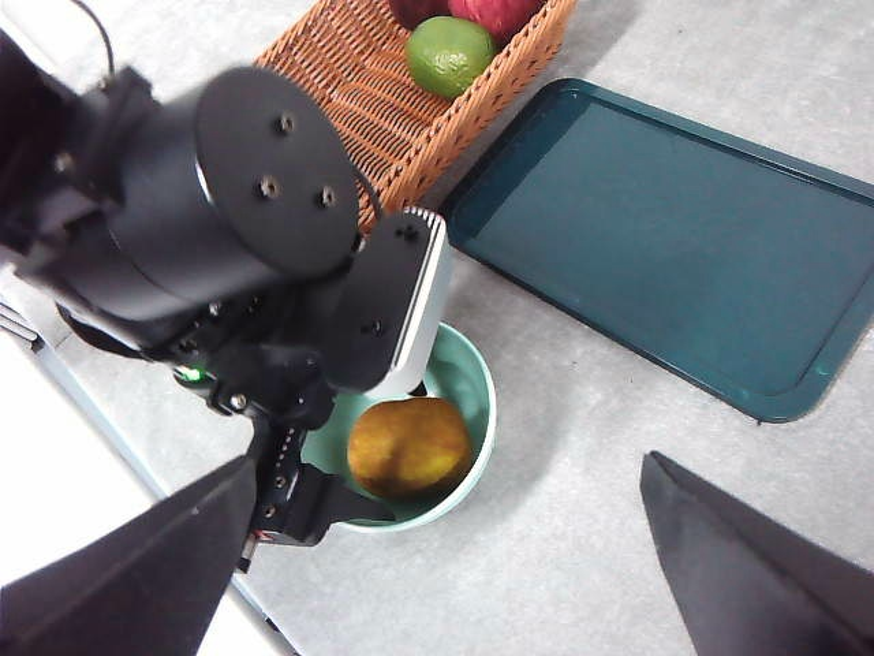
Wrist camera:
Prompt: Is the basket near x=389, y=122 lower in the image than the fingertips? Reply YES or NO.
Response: NO

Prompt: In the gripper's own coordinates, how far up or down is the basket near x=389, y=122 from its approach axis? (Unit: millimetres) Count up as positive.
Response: 45

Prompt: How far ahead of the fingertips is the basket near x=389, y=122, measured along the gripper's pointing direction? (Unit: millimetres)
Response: 420

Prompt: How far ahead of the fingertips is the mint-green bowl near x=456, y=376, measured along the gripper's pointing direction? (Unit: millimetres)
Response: 224

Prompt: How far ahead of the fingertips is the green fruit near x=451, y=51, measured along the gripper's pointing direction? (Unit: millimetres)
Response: 379

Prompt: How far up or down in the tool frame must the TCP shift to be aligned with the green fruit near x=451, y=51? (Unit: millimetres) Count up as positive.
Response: 95

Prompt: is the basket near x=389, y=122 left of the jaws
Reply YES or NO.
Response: YES

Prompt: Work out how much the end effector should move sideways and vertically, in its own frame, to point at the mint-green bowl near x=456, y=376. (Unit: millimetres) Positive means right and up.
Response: 5, -87

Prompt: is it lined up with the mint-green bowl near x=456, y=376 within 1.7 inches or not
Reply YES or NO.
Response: NO

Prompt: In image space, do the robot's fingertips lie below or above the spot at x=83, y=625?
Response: above

